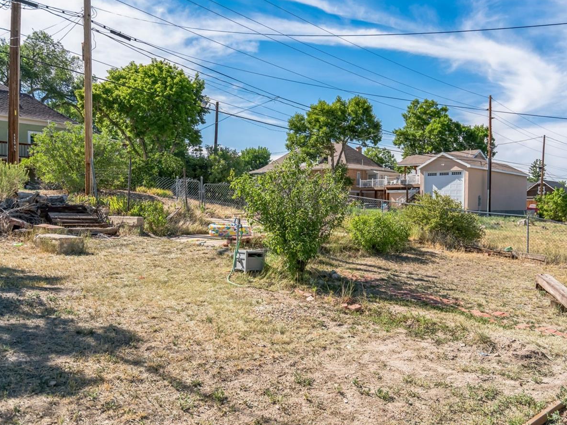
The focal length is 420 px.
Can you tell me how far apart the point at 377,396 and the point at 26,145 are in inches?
1091

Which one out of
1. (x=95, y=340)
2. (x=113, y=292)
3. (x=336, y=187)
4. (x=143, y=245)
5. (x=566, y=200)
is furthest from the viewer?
(x=566, y=200)

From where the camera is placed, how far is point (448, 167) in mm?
35619

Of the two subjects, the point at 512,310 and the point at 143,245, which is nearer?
the point at 512,310

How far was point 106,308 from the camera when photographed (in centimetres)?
550

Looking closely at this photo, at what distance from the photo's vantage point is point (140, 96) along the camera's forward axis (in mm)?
30590

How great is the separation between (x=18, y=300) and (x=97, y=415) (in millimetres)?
3086

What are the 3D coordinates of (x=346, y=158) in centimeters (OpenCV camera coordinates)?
(697, -594, 4569)

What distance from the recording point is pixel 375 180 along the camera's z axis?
43635mm

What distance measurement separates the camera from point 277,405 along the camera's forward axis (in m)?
3.38

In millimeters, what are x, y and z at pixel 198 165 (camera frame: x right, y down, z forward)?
(-6180, -3469, 31725)

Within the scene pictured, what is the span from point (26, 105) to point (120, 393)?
3101cm

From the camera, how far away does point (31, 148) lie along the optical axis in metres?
18.9

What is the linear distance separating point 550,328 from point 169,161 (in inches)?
982

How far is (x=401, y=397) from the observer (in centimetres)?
355

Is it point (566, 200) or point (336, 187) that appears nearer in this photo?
point (336, 187)

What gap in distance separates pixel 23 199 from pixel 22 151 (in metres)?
16.1

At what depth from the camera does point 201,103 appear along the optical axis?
3863 centimetres

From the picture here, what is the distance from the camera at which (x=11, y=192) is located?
1387cm

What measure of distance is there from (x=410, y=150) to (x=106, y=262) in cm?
4871

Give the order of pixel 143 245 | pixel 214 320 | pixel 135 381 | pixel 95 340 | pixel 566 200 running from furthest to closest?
pixel 566 200 → pixel 143 245 → pixel 214 320 → pixel 95 340 → pixel 135 381

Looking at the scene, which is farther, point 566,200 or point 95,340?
point 566,200

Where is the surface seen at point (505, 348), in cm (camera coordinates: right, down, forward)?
(257, 158, 469)
